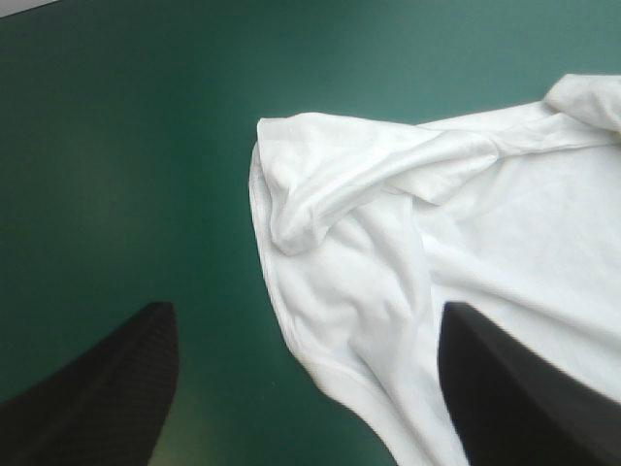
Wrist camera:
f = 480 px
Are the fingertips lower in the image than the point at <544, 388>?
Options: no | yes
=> no
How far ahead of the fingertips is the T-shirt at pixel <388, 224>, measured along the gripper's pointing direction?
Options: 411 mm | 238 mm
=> 238 mm
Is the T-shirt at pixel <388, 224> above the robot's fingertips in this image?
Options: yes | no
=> yes
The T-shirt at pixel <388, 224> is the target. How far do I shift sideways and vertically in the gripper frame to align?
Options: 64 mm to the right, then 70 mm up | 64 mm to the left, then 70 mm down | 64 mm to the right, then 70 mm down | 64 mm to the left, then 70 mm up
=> 64 mm to the right, then 70 mm down
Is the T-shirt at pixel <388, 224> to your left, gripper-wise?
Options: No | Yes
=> No
